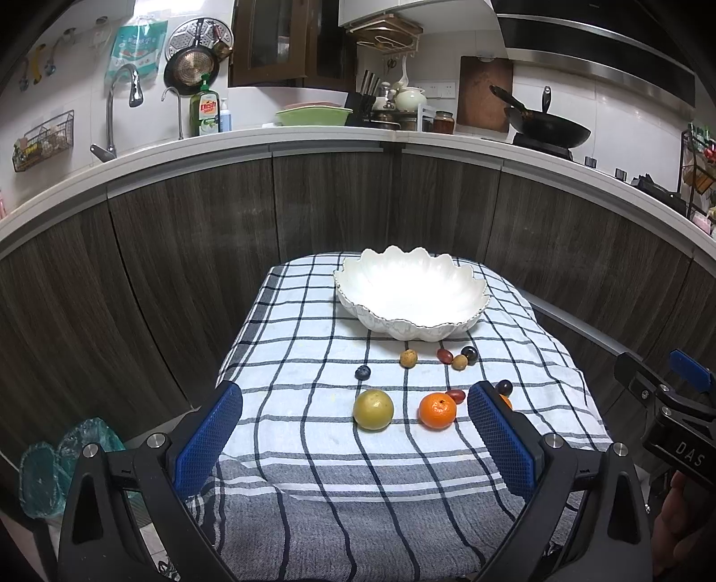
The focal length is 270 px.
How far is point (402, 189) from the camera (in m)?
0.866
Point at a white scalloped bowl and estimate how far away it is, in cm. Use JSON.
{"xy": [410, 290], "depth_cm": 56.6}
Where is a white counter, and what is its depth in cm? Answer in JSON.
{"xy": [313, 136], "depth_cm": 60.0}
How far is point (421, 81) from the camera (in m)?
1.068
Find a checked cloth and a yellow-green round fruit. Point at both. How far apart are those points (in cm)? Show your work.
Checked cloth: at (313, 340), depth ≈ 43.9 cm
Yellow-green round fruit: at (372, 409), depth ≈ 28.7 cm
Gap across the image ≈ 10.3 cm
Depth gap = 43.9 - 28.7 = 15.2 cm
Distance = sqrt(gap across the image^2 + depth gap^2) = sqrt(10.3^2 + 15.2^2) = 18.4 cm
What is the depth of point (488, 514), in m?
0.206
